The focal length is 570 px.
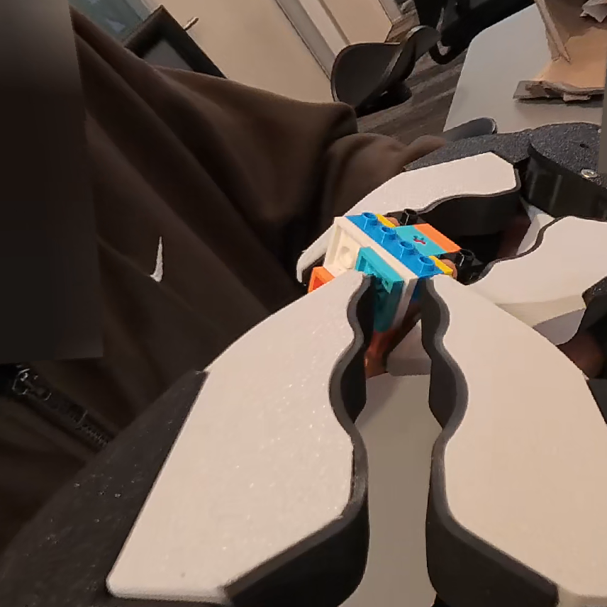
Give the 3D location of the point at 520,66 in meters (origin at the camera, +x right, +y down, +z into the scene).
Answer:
(0.224, -0.242, 0.561)

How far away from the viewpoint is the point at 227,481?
7.9 centimetres

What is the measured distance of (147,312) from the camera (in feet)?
1.098

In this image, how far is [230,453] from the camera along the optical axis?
83 millimetres

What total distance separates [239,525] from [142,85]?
1.147 feet

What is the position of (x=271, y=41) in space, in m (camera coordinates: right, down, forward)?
(-0.134, -1.364, 3.099)

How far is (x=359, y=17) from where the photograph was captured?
149.28 inches

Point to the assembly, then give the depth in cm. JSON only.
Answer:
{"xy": [394, 245], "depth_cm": 15.0}

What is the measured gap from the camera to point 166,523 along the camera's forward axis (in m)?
0.074

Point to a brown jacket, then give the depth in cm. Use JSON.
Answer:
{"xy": [198, 190], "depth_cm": 37.4}

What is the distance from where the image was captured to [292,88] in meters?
3.134

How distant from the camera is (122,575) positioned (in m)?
0.068

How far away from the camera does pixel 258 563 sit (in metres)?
0.067
